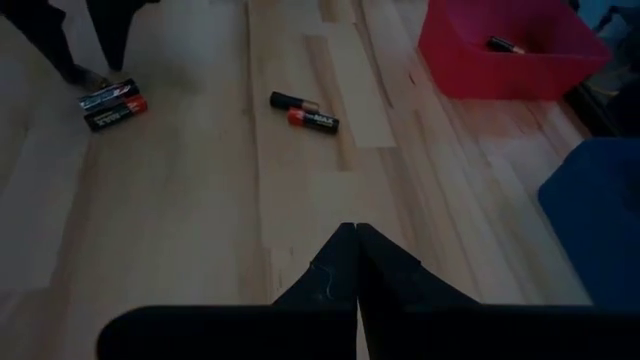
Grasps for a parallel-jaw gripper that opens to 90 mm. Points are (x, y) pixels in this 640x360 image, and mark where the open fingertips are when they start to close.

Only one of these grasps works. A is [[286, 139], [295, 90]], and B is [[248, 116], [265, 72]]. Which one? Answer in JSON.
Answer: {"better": "A", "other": "misses"}

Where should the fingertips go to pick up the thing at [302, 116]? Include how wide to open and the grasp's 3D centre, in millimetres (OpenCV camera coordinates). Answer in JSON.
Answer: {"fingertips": [[292, 135], [315, 99]], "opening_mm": 55, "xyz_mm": [-18, -63, 316]}

